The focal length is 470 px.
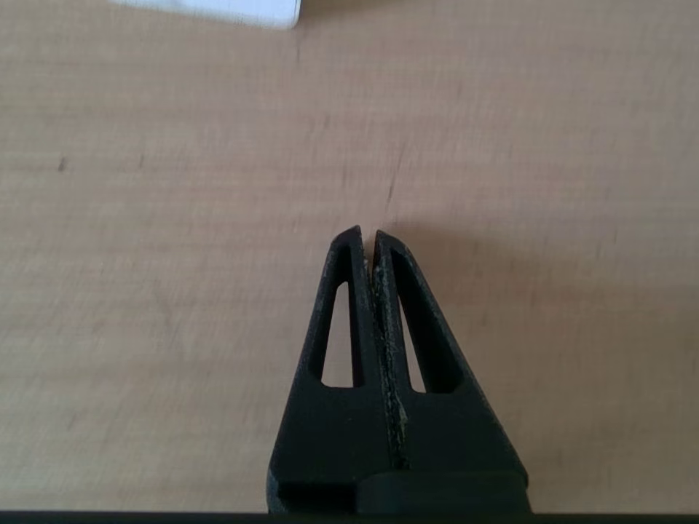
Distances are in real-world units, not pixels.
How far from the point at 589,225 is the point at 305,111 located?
0.10 metres

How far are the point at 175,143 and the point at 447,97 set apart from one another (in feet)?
0.30

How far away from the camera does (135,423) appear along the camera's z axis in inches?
5.25

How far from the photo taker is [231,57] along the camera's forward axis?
0.16 metres

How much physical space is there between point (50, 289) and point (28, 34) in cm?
8.6

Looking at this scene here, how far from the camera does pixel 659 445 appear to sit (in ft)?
0.49

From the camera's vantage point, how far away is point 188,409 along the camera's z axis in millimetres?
133

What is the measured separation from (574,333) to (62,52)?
19.0cm

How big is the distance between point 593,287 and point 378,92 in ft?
0.31

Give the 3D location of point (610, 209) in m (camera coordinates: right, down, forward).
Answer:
(0.086, -0.017, 0.159)

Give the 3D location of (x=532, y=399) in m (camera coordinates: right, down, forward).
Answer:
(0.056, 0.043, 0.147)

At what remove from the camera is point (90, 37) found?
15.1 centimetres

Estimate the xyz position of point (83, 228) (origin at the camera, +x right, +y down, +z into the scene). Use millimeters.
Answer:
(-82, -10, 140)

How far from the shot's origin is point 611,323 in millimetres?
155

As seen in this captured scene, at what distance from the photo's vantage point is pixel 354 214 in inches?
5.99

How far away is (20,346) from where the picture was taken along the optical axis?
5.26 inches

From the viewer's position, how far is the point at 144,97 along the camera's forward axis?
15.2 centimetres

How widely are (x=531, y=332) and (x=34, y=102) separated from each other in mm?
176
